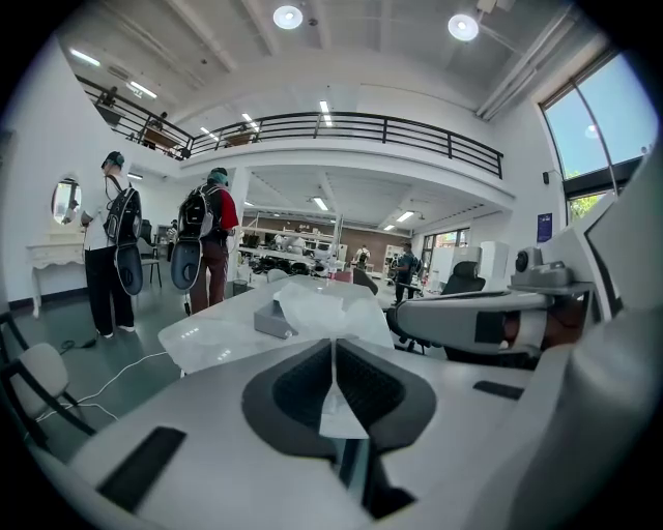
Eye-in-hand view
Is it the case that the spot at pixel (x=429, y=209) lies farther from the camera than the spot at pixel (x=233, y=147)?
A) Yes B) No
A
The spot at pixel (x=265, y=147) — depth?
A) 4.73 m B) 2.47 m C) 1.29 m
B
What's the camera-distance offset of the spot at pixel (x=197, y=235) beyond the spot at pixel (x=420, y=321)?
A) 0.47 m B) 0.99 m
B
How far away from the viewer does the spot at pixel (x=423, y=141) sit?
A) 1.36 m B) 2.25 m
B
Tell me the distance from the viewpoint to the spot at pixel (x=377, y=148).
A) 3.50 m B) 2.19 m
B
